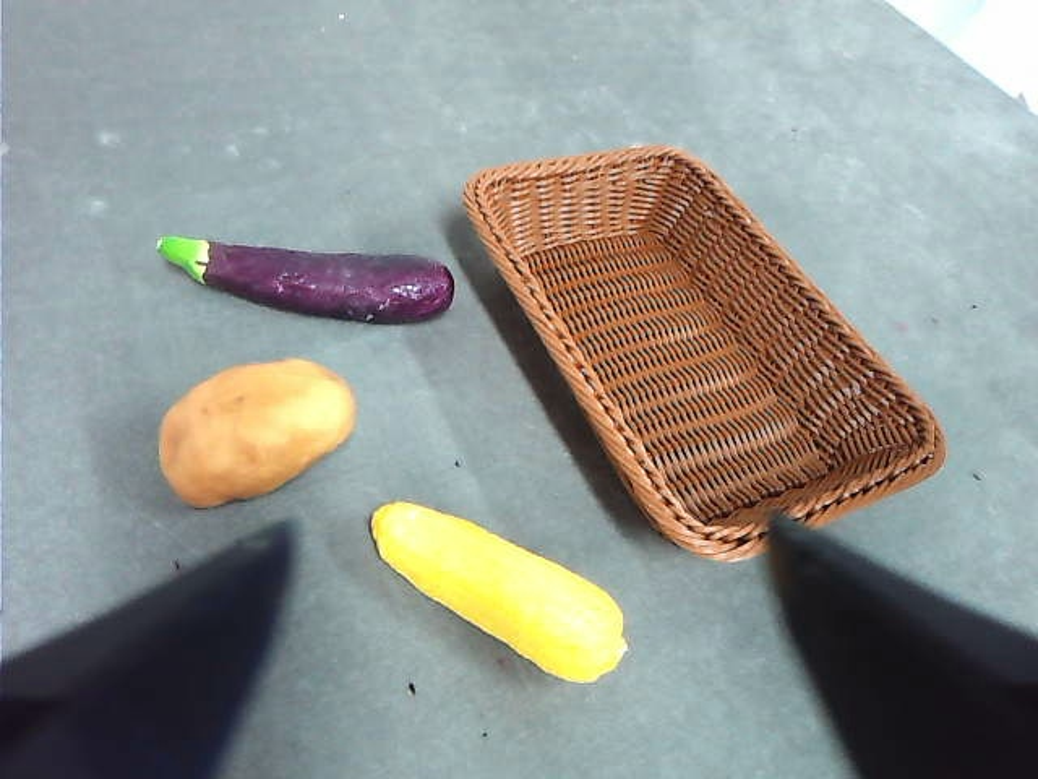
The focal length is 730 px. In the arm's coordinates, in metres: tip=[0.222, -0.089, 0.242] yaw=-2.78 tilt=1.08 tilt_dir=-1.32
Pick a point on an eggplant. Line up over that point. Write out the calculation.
Eggplant: pixel (321, 281)
Going straight down, the gripper lands: below the image
Error right in the image ≈ -0.090 m
Error up in the image ≈ 0.271 m
Image right, in the arm's axes = (cos(yaw), sin(yaw)) = (cos(-2.78), sin(-2.78)) = (-0.935, -0.354)
Image up, in the arm's axes = (-sin(yaw), cos(yaw)) = (0.354, -0.935)
Move = error right · image right + error up · image up = -0.090 · (-0.935, -0.354) + 0.271 · (0.354, -0.935) = (0.180, -0.222) m
New position = tip + move = (0.222, -0.089) + (0.180, -0.222) = (0.402, -0.311) m
Length of the move = √(0.180² + (-0.222)²) = 0.286 m
Lined up already (within 0.02 m)? 0.286 ≥ 0.02, so no
